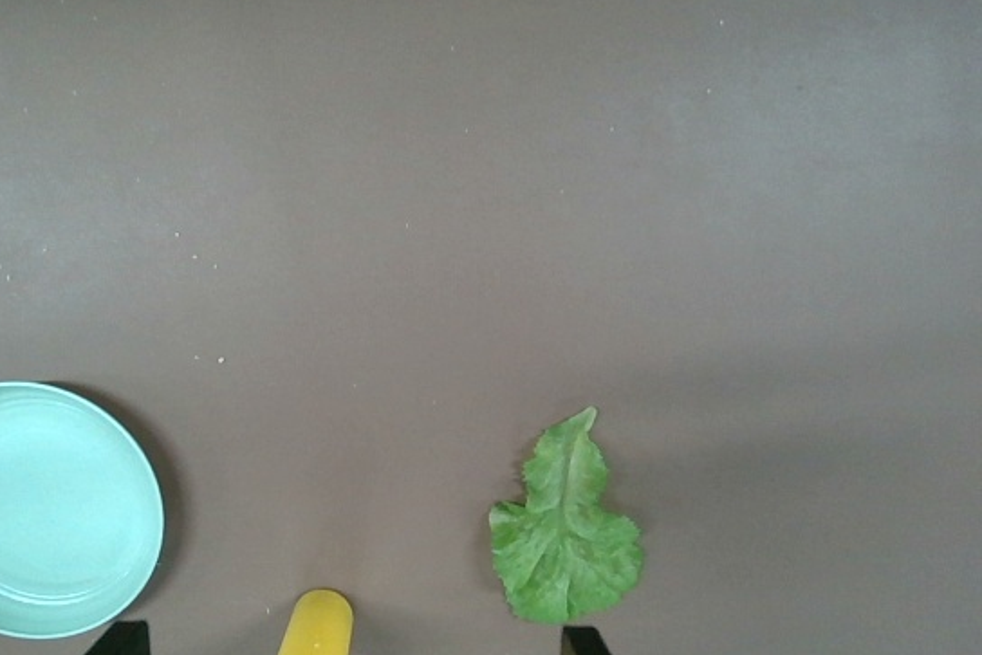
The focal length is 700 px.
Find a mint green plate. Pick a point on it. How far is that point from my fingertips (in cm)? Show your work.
Where the fingertips would meet: pixel (362, 641), depth ≈ 16.4 cm
Mint green plate: pixel (26, 497), depth ≈ 52.9 cm
Ahead = object depth − fingertip depth = 52.9 − 16.4 = 36.5 cm
Right of the fingertips ≈ -28.1 cm
Down from the fingertips ≈ 2.4 cm
Distance = √(ahead² + right² + down²) = √(36.5² + (-28.1)² + 2.4²) = 46.1 cm
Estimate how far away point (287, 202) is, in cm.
49.9
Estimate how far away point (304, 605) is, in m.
0.53
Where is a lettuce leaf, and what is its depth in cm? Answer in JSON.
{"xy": [567, 556], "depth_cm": 53.6}
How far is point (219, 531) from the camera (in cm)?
54.1
